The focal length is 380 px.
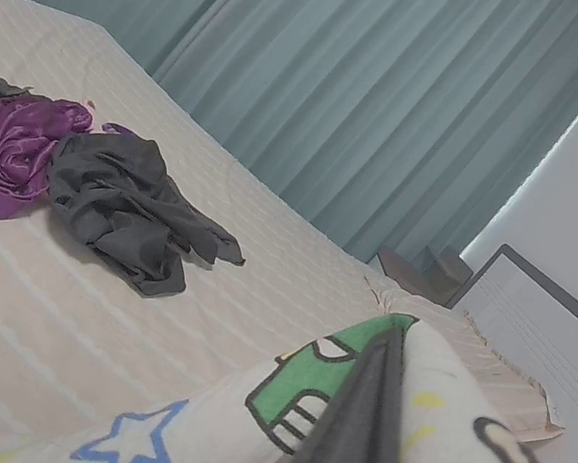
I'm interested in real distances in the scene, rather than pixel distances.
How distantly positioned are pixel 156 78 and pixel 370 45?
1.053m

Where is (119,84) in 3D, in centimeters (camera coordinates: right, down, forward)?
(-58.7, -45.4, 119.3)

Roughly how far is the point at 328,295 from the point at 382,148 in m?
0.907

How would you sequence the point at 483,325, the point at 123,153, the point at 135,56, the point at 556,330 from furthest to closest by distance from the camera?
the point at 135,56 → the point at 483,325 → the point at 556,330 → the point at 123,153

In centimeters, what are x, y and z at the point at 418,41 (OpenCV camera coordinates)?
(58.1, -88.9, 153.8)

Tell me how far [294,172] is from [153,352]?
1367 millimetres

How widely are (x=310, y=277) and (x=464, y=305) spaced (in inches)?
30.33

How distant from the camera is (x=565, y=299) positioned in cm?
100.1

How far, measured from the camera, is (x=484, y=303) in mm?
1368

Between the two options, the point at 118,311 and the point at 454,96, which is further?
the point at 454,96

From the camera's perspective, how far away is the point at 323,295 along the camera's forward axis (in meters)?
1.073

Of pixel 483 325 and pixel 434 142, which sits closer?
pixel 483 325

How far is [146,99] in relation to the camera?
1273mm

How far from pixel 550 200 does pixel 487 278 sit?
1.501ft

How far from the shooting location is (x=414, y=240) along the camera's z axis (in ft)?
6.152

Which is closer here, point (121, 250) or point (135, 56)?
point (121, 250)

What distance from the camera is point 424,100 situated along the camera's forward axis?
1626mm

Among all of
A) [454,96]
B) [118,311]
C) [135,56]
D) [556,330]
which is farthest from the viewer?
[135,56]

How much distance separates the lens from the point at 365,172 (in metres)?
1.772

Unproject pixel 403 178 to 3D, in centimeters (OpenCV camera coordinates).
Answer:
(55.1, -24.8, 176.2)

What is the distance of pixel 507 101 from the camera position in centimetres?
156.6

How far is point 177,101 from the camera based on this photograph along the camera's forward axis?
70.08 inches

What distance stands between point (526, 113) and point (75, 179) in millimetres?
1884
